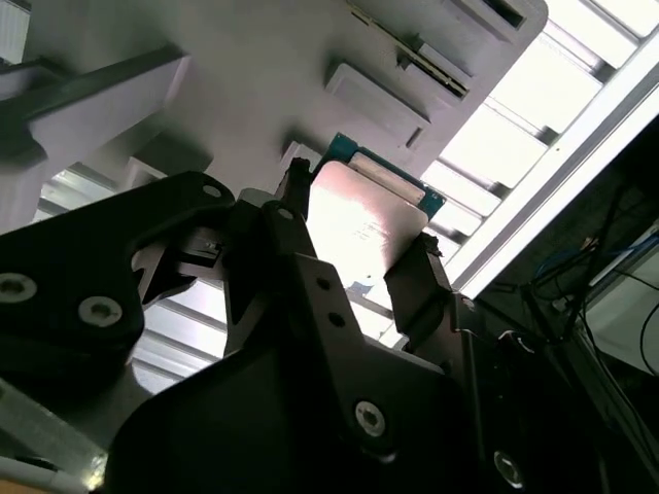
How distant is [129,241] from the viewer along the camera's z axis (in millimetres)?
79

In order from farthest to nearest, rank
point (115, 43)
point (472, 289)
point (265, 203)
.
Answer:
1. point (472, 289)
2. point (115, 43)
3. point (265, 203)

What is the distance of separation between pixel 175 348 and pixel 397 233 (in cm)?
26.4

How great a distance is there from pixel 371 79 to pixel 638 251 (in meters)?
1.184

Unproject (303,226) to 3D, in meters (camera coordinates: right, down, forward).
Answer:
(-0.006, -0.005, 0.108)

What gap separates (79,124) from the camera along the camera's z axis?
5.39 inches

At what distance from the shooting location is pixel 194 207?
0.317ft

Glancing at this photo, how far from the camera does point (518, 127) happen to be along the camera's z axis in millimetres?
229

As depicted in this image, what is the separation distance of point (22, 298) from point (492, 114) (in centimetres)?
23.0

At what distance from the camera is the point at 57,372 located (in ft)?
0.191

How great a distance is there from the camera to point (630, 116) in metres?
0.222

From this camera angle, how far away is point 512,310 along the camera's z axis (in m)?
1.228

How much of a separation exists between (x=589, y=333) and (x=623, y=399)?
0.175m

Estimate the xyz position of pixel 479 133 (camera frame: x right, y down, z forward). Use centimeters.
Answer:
(8.6, -6.4, 23.2)

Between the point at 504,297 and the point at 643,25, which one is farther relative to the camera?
the point at 504,297

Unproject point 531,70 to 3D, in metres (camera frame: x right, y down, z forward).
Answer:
(0.107, -0.092, 0.213)

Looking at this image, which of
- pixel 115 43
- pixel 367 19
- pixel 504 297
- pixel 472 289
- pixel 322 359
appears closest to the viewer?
pixel 322 359

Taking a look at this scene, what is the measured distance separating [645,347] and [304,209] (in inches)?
60.65

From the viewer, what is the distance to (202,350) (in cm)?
34.0

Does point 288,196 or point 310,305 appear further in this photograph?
point 288,196

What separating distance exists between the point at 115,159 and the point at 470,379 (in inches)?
9.43

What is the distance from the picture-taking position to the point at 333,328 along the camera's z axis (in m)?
0.075

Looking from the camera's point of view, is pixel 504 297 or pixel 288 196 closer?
pixel 288 196
